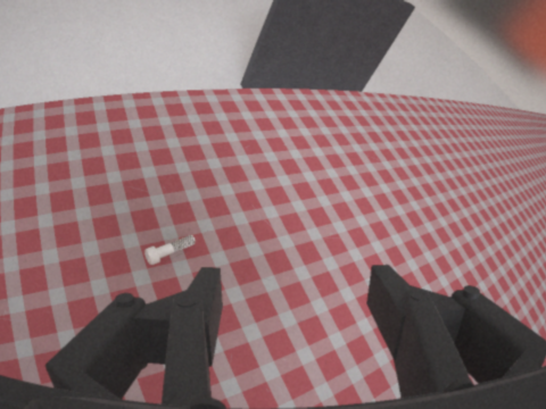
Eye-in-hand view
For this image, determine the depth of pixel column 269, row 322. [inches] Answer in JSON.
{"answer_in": 6.4}
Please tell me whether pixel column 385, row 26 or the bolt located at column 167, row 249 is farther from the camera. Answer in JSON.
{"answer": "pixel column 385, row 26"}
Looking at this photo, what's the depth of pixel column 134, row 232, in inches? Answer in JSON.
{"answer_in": 6.5}
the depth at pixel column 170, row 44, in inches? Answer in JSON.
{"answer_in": 63.3}
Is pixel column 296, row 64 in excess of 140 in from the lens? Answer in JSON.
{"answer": false}
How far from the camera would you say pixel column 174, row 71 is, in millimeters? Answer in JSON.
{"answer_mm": 1491}
